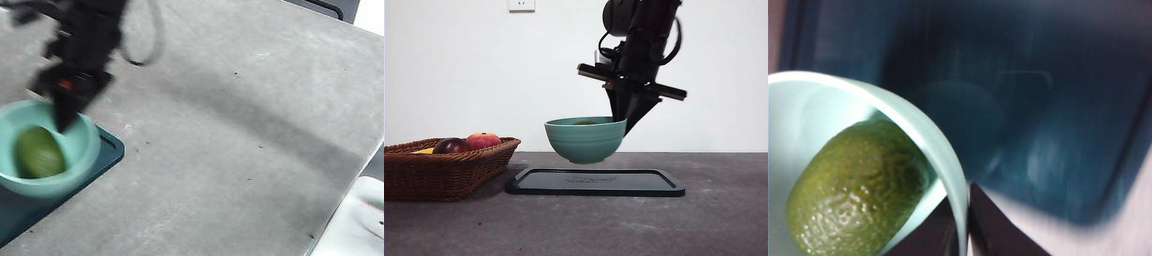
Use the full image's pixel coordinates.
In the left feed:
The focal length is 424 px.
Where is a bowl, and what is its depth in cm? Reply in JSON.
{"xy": [73, 164], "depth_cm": 53.4}
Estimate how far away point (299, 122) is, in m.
0.676
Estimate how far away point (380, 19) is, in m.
1.215
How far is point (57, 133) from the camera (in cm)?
54.1
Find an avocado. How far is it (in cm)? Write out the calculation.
Position in the image: (40, 153)
Edge pixels: (15, 162), (58, 145)
Span in the image = √((58 - 15)² + (162 - 145)²) = 46 px
Actual span ≈ 5.6 cm
Depth = focal length · actual span / span in the image = 424 · 5.6 / 46 = 51.6 cm
